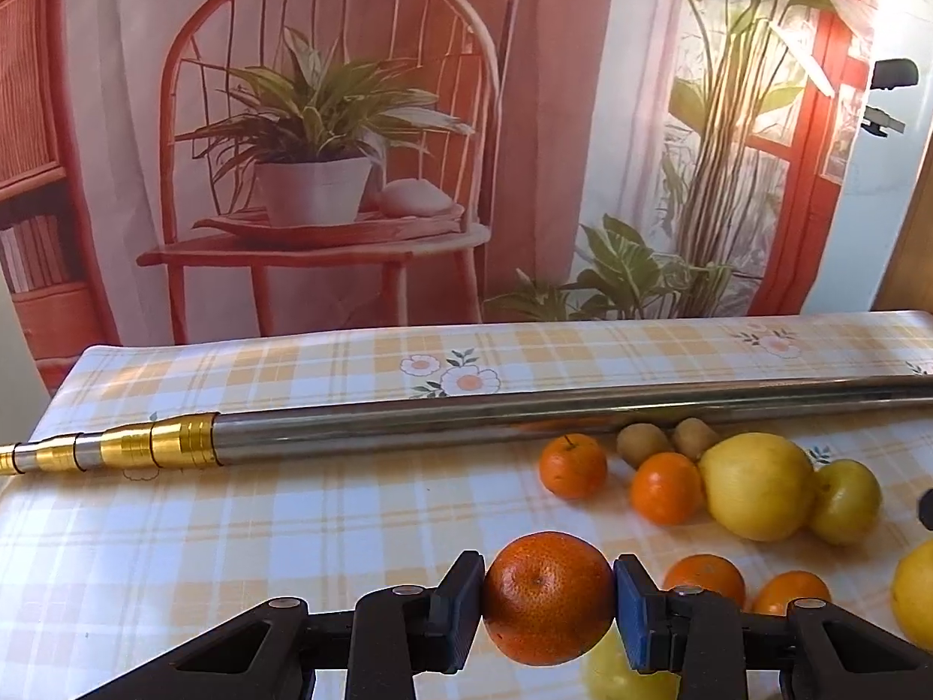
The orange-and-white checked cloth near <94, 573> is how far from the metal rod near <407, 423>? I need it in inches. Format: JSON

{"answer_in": 7.5}

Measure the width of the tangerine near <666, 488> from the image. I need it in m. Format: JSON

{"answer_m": 0.036}

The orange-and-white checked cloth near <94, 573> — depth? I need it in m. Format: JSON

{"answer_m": 0.209}

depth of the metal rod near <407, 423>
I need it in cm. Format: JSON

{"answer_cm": 29.2}

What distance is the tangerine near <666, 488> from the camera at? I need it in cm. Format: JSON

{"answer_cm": 26.6}

